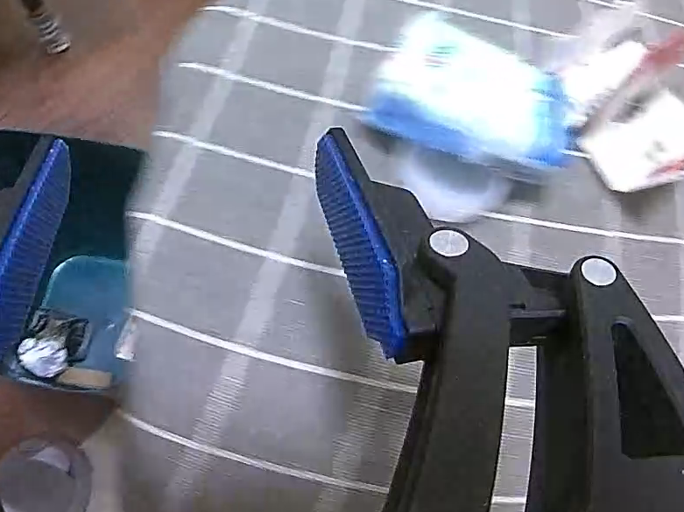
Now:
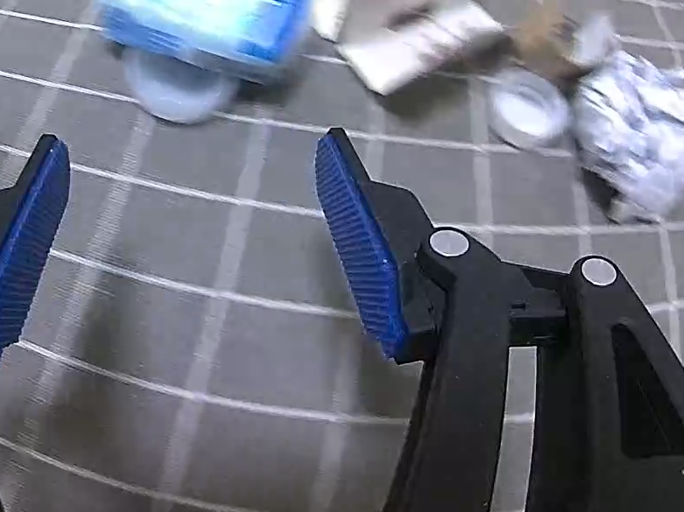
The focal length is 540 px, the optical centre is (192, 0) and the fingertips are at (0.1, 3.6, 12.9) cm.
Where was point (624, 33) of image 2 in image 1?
out of view
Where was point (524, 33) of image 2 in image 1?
out of view
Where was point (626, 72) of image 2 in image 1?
out of view
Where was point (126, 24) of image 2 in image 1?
[405, 117]
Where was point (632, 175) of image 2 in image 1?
out of view
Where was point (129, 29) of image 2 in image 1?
[407, 123]
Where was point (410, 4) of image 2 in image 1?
[628, 98]
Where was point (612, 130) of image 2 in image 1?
out of view
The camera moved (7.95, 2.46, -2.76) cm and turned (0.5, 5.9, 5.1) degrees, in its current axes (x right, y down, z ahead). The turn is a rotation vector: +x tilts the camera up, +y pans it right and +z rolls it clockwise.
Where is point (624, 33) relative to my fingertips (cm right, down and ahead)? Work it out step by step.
In image 1: out of view, so can't triangulate
Depth by eye ≈ 19.8 cm
Right of the camera ≈ 20.9 cm
Down from the camera ≈ 1.6 cm
From the fingertips = (right, down, depth) − fingertips = (20.9, 1.6, 19.8) − (0.1, 3.6, 12.9) = (20.8, -2.0, 6.9) cm
Is that point where the fingertips would close? no
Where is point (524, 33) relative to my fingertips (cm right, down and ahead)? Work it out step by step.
In image 1: out of view, so can't triangulate
Depth by eye ≈ 17.3 cm
Right of the camera ≈ 12.4 cm
Down from the camera ≈ 1.3 cm
From the fingertips = (right, down, depth) − fingertips = (12.4, 1.3, 17.3) − (0.1, 3.6, 12.9) = (12.3, -2.3, 4.4) cm
Is that point where the fingertips would close? no
